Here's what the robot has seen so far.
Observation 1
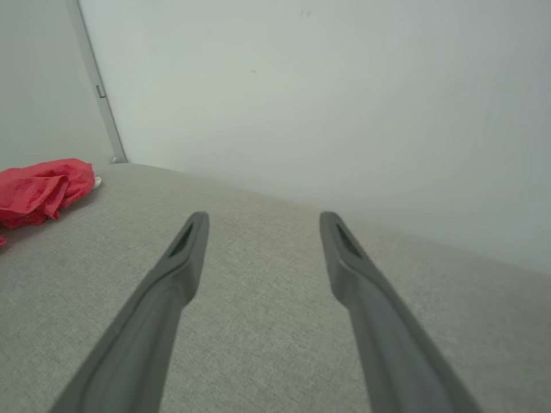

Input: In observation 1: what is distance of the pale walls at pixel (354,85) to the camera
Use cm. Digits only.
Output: 46.3
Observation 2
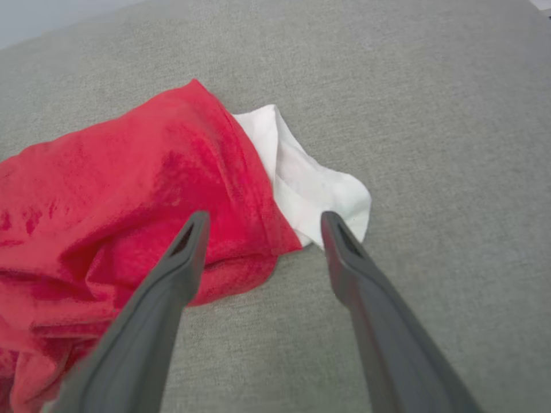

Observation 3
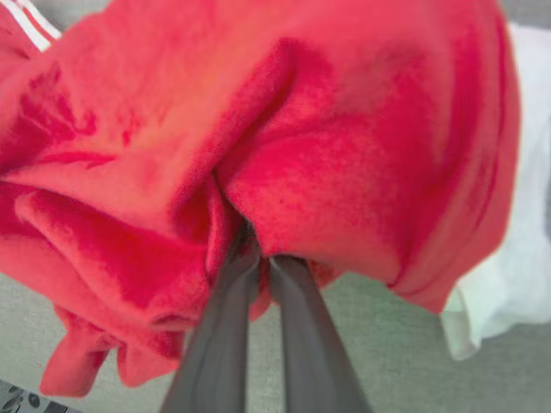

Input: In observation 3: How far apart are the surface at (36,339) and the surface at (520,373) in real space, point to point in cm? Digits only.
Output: 25.9
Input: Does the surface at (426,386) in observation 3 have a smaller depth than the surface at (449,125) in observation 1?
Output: yes
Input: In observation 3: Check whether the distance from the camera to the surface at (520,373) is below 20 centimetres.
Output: yes
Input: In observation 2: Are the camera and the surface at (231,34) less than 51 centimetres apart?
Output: yes
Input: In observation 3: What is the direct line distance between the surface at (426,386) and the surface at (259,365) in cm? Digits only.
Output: 7.7
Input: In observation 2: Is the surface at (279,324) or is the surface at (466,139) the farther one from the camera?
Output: surface at (466,139)
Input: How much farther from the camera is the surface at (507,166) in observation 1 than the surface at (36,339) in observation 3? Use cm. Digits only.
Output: 24.3
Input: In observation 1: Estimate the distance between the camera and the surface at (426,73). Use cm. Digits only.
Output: 40.7
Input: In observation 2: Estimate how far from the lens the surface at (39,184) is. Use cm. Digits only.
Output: 16.5
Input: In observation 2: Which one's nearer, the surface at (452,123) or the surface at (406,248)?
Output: surface at (406,248)
